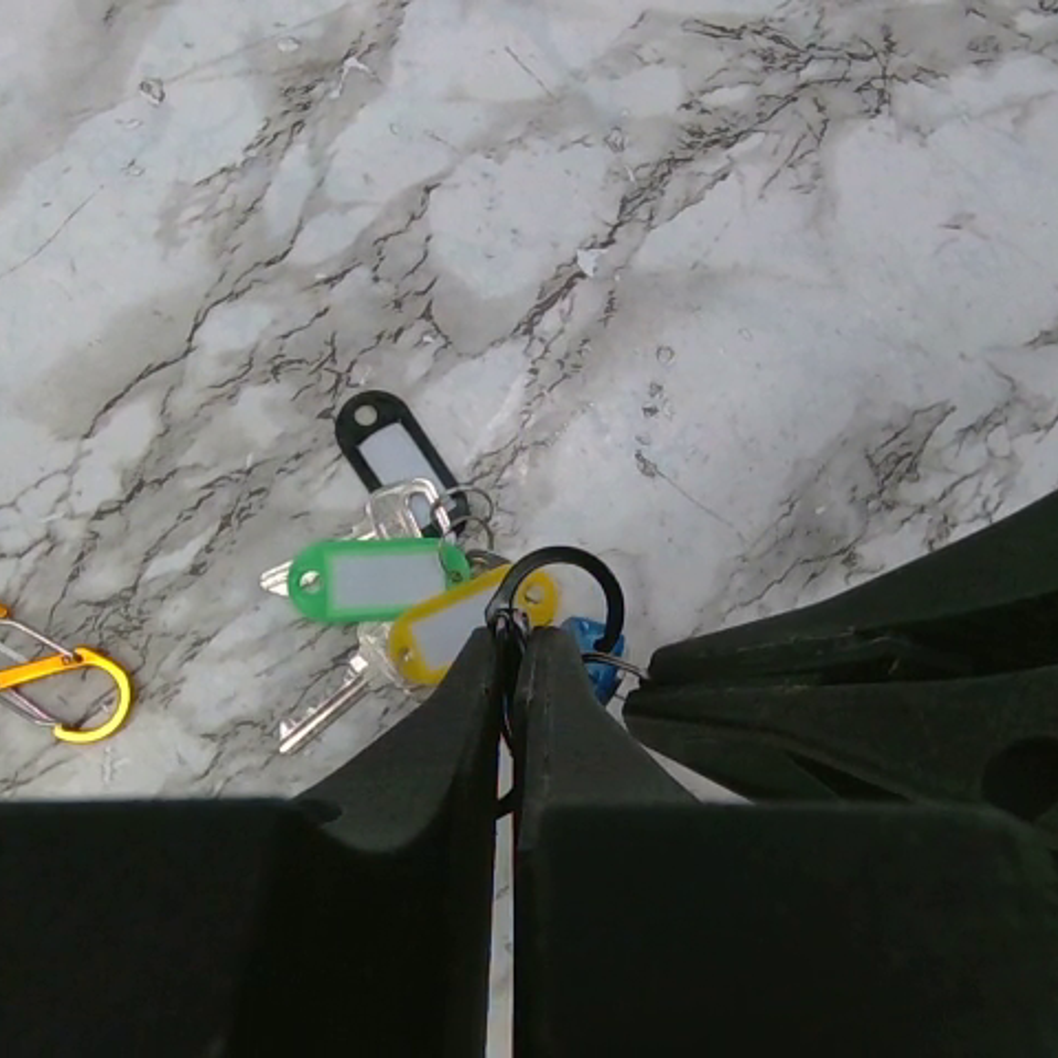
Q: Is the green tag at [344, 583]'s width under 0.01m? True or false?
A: false
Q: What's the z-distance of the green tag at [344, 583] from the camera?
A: 23.2cm
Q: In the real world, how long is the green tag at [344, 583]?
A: 4.8cm
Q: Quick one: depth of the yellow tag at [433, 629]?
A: 23.4cm
